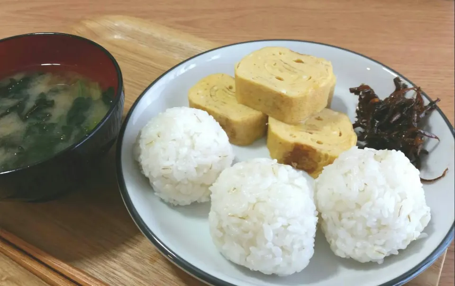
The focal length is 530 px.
What is the depth value of the rice ball @ <263, 217>? Answer in centimeters. No need to be exact.
Answer: It's 25 cm away.
What's the camera's distance to point <312, 170>? Answer in centimeters. No need to be exact.
Answer: 32 cm.
What's the z-distance of point <211, 133> from the camera? Answer in centimeters. No need to be exact.
Answer: Roughly 29 cm.
Estimate how far from the lens the rolled omelette slice @ <285, 84> is. Answer in centimeters. No need to be exact.
Answer: I'd estimate 33 cm.
Check whether the distance from the camera to point <81, 87> exceeds 40 cm.
Answer: no
What's the depth of point <402, 114> in this frame? Answer in centimeters. No need to be exact.
Answer: Close to 33 cm.
Compute the norm of the vector from the rolled omelette slice @ <285, 84> to the rice ball @ <263, 217>. Answer in centimeters. No need to be exact.
Answer: Around 11 cm, point to point.
